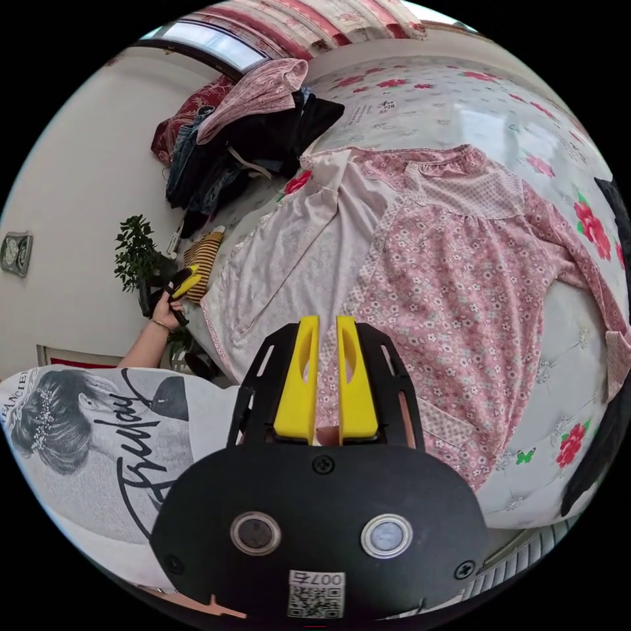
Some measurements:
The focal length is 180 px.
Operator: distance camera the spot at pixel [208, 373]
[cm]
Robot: 124.8 cm or so.
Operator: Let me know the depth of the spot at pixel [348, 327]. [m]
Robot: The camera is 0.105 m from the spot at pixel [348, 327].
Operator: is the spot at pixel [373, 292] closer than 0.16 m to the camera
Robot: No.
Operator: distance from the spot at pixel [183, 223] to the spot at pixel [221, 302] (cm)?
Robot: That's roughly 83.8 cm.
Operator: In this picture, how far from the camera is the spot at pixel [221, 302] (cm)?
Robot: It's 52.9 cm away.
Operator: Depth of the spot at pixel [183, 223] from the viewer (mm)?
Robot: That's 876 mm.
